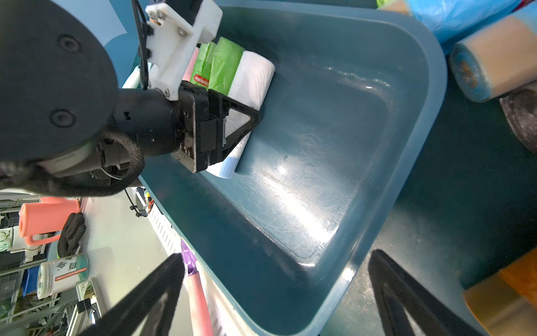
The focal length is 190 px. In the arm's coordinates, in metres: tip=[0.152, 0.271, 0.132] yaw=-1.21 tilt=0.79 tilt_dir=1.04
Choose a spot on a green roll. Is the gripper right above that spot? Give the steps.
Green roll: at (226, 56)
Spot straight below the gripper: (336, 226)
Offset right in the image ≈ -0.118 m
Offset up in the image ≈ 0.193 m
Image right, in the arm's axes = (cos(yaw), sin(yaw)) = (cos(-1.21), sin(-1.21)) = (0.353, -0.936)
Image up, in the arm's axes = (-sin(yaw), cos(yaw)) = (0.936, 0.353)
Move = offset right * image right + offset up * image up = -0.118 * (0.353, -0.936) + 0.193 * (0.936, 0.353) = (0.139, 0.179) m
Goal = tip + move = (0.152, 0.271) + (0.139, 0.179) = (0.291, 0.450) m
Length of the move = sqrt(0.139^2 + 0.179^2) = 0.227 m
Lined up (within 0.02 m)? 0.227 >= 0.02, so no
